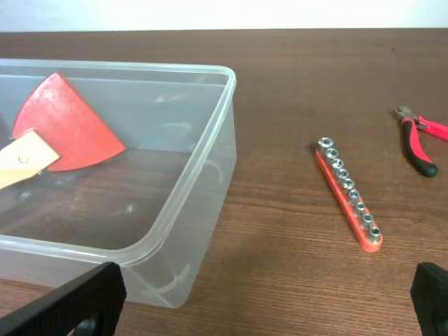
1. If I pad the canvas so the container located at (124, 211) ends up centred, which side needs the extra padding, left or right?
Left
2. From the wrist camera's view, on which side of the gripper, left or right, could another object sit without sharing the wooden handle's side?
Right
3. If the arm reached for the image centre instead of the wooden handle, which way would it be off from the wooden handle, left or right?
Right
